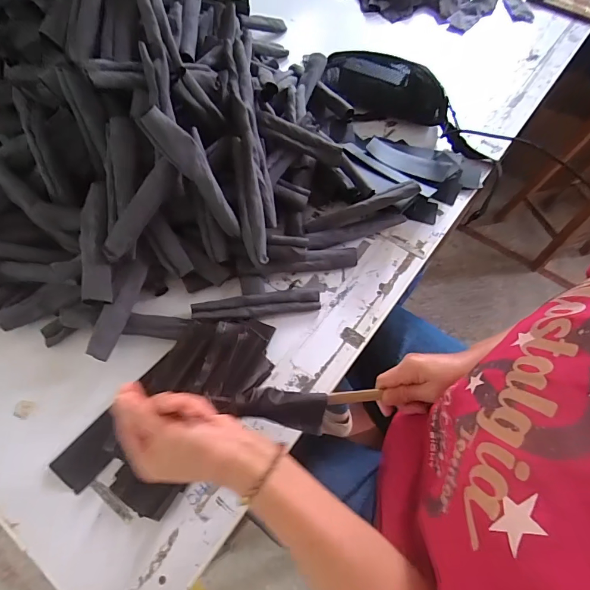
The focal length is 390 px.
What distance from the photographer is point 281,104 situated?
73.3 cm

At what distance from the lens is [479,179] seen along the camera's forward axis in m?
0.72

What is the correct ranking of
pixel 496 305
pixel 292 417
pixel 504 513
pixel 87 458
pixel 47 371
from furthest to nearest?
pixel 496 305
pixel 47 371
pixel 87 458
pixel 292 417
pixel 504 513

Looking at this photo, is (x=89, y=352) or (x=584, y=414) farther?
(x=89, y=352)

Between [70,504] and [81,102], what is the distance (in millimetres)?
503

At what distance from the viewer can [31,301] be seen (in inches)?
21.13

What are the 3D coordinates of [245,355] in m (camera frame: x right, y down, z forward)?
(-0.068, 0.082, 0.523)

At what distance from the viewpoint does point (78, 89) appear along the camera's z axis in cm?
49.5

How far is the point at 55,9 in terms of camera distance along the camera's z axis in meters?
0.53

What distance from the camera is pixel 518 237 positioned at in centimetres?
154.8

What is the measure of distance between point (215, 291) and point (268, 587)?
92.6 centimetres

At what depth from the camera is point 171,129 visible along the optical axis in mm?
468

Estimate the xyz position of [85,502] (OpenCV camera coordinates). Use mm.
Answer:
(-245, 243, 451)

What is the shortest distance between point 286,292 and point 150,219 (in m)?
0.22

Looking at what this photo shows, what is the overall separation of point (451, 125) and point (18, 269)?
30.55 inches

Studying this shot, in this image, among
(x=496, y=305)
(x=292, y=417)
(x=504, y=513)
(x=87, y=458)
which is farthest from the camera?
(x=496, y=305)

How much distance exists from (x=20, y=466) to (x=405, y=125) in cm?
84.2

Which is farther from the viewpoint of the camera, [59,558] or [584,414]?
[59,558]

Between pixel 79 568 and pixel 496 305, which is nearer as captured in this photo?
pixel 79 568

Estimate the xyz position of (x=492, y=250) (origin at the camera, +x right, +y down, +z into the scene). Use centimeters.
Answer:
(81.1, -18.2, 158.4)

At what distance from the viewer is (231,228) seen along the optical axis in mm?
542

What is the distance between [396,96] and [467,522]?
0.78 m

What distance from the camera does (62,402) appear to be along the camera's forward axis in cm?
50.1
